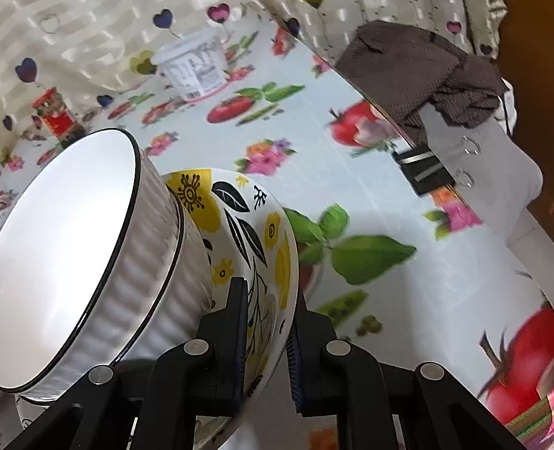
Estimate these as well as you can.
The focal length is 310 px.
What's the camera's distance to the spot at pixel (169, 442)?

About 5 centimetres.

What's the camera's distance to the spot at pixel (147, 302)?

About 8 centimetres.

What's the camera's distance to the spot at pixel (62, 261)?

About 14 centimetres.

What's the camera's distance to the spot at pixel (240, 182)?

About 15 centimetres.

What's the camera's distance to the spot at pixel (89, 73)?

About 57 centimetres.

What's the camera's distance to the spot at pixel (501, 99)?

About 48 centimetres.

